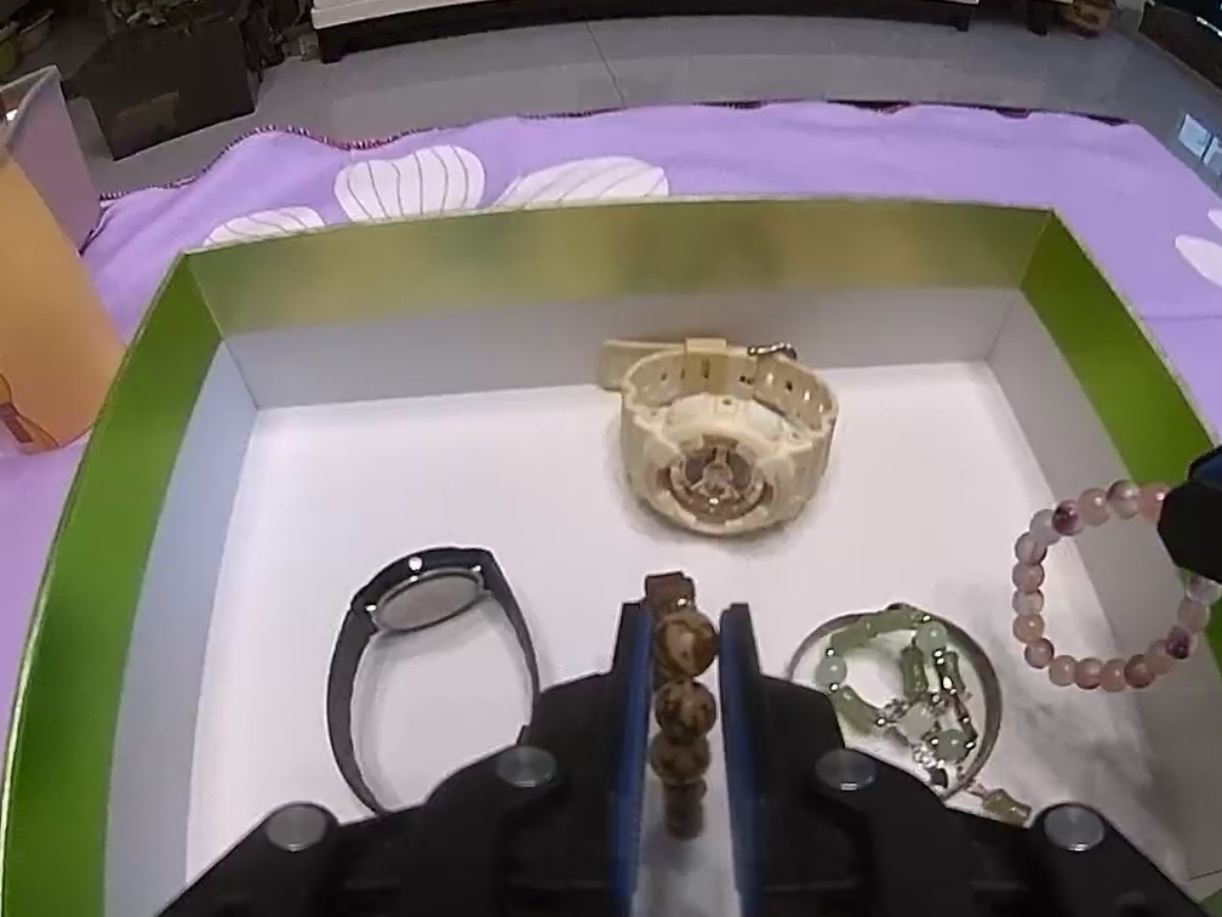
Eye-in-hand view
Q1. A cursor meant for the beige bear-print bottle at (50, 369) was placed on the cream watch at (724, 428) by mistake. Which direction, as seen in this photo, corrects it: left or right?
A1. left

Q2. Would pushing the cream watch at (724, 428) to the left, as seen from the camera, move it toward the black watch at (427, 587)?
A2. yes

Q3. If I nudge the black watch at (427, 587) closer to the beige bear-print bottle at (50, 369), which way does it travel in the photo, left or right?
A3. left

